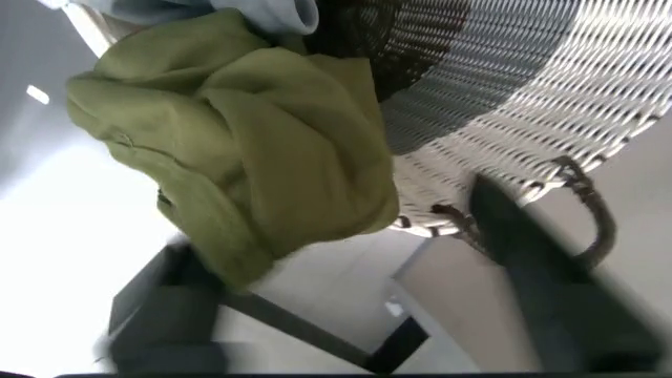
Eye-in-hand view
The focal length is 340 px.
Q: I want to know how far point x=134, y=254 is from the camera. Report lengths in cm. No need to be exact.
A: 63 centimeters
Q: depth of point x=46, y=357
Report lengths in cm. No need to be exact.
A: 63 centimeters
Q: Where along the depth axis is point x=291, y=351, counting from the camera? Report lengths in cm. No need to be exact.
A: 78 centimeters
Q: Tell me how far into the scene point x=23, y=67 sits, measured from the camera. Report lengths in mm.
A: 450 millimeters
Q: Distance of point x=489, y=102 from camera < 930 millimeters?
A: yes
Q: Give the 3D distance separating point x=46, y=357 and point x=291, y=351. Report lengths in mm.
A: 473 millimeters
